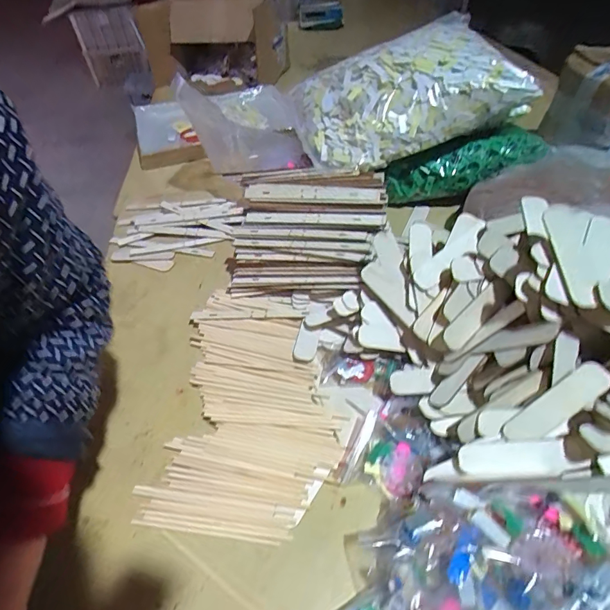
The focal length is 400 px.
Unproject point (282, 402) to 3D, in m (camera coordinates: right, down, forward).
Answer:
(-0.026, 0.116, 0.468)

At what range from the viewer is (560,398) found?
1.221ft

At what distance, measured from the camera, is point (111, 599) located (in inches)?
13.76

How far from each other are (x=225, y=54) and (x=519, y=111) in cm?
94.5

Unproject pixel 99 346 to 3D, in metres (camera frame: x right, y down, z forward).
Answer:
(-0.171, 0.035, 0.327)

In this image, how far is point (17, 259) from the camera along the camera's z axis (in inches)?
9.28

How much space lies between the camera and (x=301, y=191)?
586 mm

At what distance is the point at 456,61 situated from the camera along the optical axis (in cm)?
61.5

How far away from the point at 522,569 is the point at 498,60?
0.642 meters

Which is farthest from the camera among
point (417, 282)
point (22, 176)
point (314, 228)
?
point (314, 228)

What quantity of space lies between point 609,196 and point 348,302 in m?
0.383

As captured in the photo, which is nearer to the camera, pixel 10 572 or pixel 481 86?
pixel 10 572

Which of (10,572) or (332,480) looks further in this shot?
(332,480)

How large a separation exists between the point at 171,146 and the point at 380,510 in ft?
2.948

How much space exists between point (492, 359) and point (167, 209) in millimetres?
595

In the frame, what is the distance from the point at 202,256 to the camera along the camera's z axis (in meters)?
0.665

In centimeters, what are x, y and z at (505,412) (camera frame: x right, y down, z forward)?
(19.0, 10.3, 38.1)

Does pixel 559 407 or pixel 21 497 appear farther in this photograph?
pixel 559 407

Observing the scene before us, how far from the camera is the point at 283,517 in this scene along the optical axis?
15.38 inches

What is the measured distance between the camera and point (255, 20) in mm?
1094

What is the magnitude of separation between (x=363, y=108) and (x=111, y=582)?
691mm

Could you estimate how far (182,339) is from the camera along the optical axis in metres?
0.550

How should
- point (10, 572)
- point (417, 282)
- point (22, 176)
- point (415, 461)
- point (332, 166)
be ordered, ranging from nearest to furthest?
point (22, 176)
point (10, 572)
point (415, 461)
point (417, 282)
point (332, 166)
